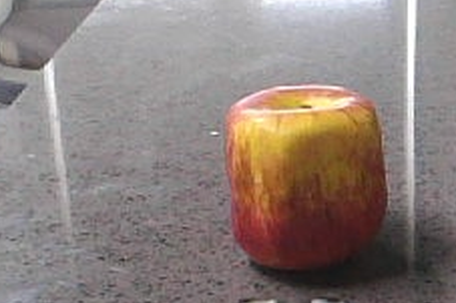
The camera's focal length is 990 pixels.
How wide is the apple from the gripper's point of view? Measure in cm. Answer in JSON.
Answer:
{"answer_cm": 6.1}
